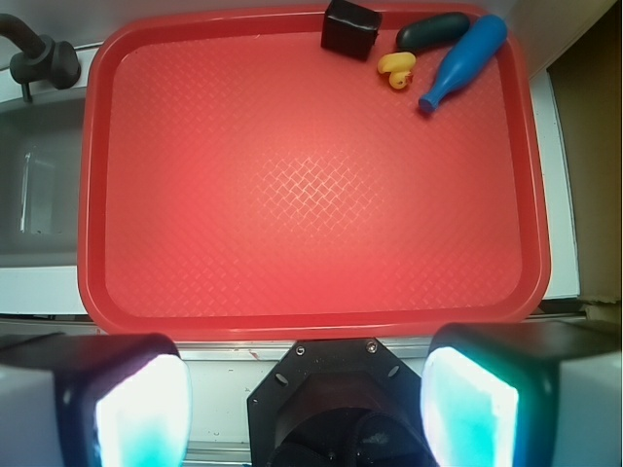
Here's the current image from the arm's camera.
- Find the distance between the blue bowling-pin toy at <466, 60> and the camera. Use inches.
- ~10.8 inches
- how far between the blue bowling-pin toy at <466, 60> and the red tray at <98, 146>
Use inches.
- ~13.8 inches
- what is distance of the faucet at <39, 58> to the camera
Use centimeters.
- ~28.8 centimeters
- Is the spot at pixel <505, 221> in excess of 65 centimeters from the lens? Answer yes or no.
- No
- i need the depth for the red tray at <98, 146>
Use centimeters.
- ~29.8 centimeters
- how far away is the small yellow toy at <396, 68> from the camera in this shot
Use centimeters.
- ~28.4 centimeters
